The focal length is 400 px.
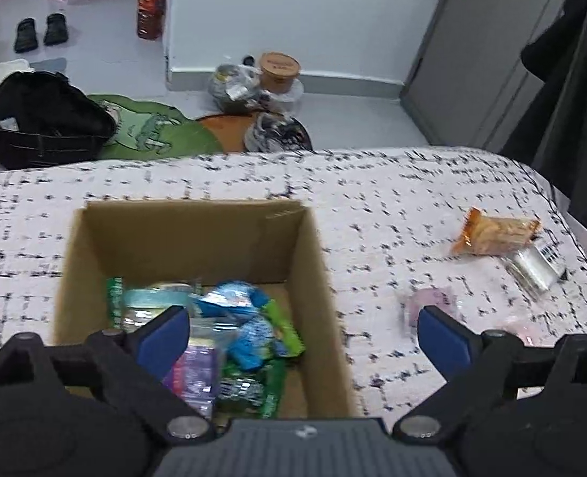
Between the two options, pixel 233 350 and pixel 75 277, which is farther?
pixel 233 350

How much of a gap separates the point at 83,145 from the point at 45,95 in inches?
7.12

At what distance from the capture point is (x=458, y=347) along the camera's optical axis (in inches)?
4.11

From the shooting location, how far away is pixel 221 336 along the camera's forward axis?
24.3cm

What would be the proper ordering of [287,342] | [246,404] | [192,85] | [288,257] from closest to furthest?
[246,404]
[287,342]
[288,257]
[192,85]

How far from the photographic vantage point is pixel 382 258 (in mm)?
367

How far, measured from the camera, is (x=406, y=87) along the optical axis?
148.4 cm

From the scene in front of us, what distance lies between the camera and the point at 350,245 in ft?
1.216

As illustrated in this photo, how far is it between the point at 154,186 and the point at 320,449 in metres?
0.349

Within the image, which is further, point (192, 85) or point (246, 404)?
point (192, 85)

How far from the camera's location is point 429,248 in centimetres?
38.4

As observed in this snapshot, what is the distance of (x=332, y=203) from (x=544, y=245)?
0.807 ft

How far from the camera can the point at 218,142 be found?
1.121 metres

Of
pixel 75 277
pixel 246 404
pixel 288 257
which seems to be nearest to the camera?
pixel 75 277

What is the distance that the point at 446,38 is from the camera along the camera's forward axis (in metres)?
1.224

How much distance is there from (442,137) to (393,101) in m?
0.305

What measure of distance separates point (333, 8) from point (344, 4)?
0.138ft

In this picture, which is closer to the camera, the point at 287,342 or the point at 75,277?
the point at 75,277

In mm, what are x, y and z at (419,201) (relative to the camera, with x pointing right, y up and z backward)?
(138, 40, -418)

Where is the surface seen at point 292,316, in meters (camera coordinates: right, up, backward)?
(-0.001, -0.060, -0.302)

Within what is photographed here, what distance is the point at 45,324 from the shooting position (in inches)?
10.22

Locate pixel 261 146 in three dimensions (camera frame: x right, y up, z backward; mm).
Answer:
(-88, 251, -1068)

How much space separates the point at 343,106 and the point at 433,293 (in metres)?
1.215
